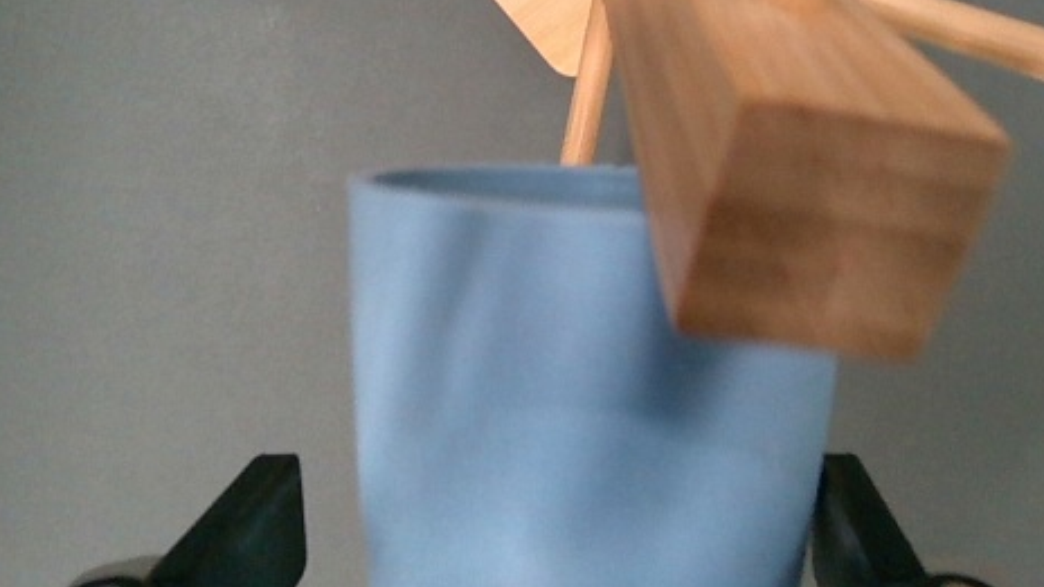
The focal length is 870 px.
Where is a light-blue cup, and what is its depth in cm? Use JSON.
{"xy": [588, 480], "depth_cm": 12.2}
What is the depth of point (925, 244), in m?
0.08
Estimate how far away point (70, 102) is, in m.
0.42
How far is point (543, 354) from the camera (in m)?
0.12
